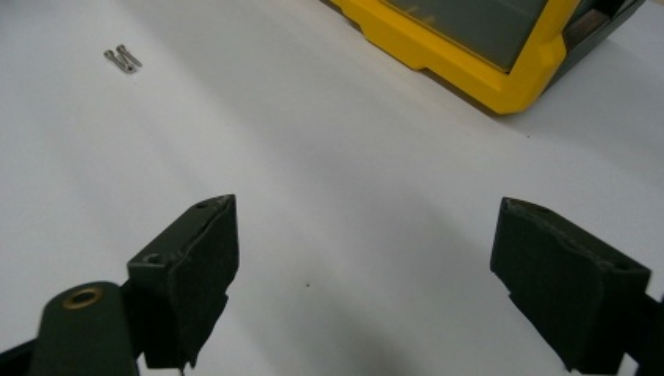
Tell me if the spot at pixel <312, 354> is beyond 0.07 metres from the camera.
Yes
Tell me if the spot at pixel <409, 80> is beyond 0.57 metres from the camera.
No
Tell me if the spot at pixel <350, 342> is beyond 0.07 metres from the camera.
Yes
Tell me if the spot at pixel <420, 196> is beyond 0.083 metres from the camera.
Yes
